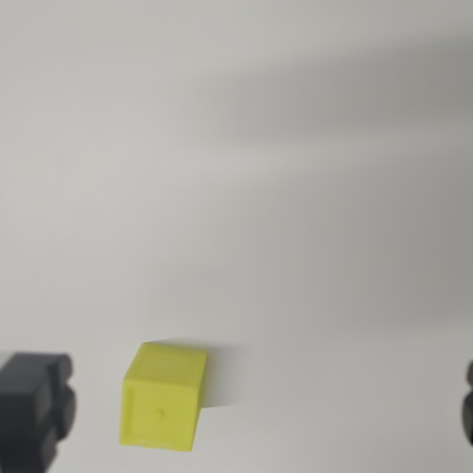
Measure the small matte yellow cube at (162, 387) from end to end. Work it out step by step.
Actual size ≈ 7.6 cm
Endpoints: (156, 448), (167, 345)
Apparent size = √((167 - 156)² + (448 - 345)²) = 104 px
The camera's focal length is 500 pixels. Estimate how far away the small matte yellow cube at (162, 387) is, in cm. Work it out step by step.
Depth = focal length × actual size / apparent size = 500 × 7.6 / 104 = 36.5 cm
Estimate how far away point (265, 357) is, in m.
0.406
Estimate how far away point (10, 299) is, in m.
0.394
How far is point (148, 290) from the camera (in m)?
0.392
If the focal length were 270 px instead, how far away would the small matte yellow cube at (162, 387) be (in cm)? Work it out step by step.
Depth = focal length × actual size / apparent size = 270 × 7.6 / 104 = 19.7 cm
